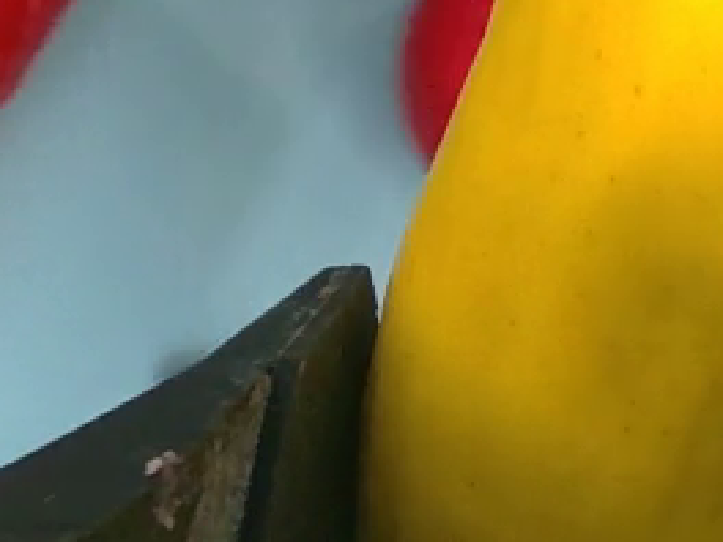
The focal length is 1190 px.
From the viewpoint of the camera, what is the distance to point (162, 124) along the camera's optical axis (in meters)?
0.277

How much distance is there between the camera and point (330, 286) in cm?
14.0

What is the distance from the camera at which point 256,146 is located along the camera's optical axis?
28.2cm

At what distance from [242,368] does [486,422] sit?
0.023 meters

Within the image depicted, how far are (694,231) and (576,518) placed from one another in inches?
1.16

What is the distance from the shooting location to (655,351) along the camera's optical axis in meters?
0.110

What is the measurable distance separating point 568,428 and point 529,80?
34 millimetres

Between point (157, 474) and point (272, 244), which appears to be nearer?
point (157, 474)

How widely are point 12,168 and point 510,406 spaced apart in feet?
0.598

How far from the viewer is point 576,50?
0.366 ft

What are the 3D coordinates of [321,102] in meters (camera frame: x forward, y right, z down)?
(0.285, -0.008, -0.040)

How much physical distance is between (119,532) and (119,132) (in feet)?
0.673

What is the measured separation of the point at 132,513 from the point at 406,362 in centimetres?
4.7

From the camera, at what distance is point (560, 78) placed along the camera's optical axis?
11.2 cm

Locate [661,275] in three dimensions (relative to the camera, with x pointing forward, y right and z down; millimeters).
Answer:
(109, 28, 0)

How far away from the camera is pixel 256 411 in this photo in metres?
0.106

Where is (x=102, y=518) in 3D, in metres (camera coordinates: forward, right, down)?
(0.080, -0.015, 0.015)

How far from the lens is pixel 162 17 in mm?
278

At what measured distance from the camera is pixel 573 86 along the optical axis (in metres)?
0.111
